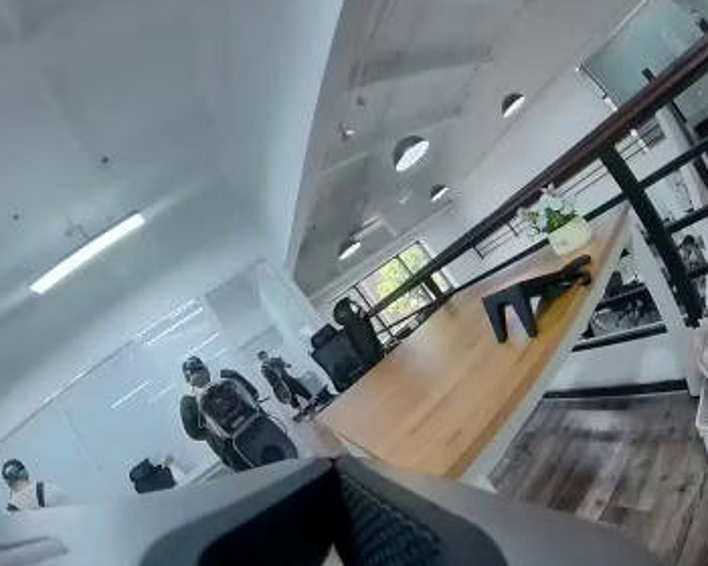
The point at <526, 482> appears at a camera distance of 3.4 ft.
The camera's distance to the point at <268, 368> comes out to 11.6 ft.
Subtracting the depth of the point at <539, 184> from that of the point at <229, 203> gives 9.0 ft.
The z-distance from the camera to the point at <611, 395> is 3.6 ft.
The distance from the point at <526, 482> to the point at <229, 203> is 13.4 ft.
From the point at <174, 308> to the point at <539, 184> it is 12.3 ft.
